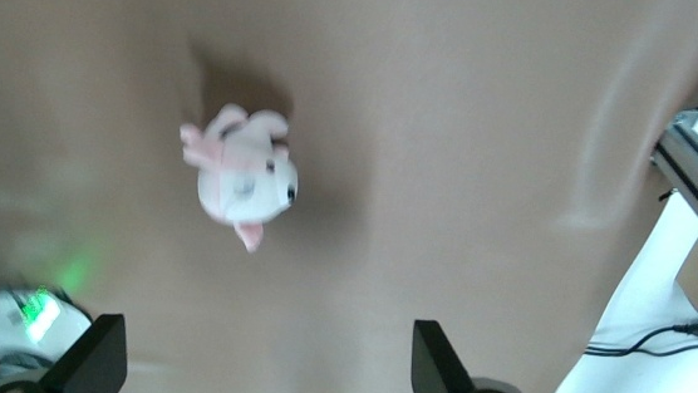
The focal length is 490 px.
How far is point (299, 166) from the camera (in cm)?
68.5
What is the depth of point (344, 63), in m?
0.582
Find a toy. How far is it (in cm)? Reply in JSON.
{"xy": [247, 172], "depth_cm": 58.3}
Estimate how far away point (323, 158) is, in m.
0.670
